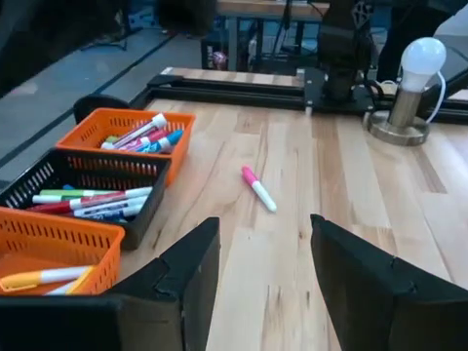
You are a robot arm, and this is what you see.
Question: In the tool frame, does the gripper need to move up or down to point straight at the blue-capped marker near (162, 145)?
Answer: Down.

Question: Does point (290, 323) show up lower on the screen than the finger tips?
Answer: Yes.

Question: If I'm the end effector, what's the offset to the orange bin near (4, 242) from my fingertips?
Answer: Left: 24.3 cm, then down: 11.0 cm, then forward: 17.2 cm.

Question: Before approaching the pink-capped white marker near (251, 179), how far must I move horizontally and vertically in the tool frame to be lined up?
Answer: Right: 0.5 cm, then down: 8.7 cm.

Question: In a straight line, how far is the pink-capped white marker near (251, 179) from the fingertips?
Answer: 30.4 cm.

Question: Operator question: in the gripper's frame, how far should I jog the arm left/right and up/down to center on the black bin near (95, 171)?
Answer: Left: 19.0 cm, then down: 6.9 cm.

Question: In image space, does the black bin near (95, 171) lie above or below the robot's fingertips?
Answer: Above.

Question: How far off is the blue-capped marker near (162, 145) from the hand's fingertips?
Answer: 34.7 cm.

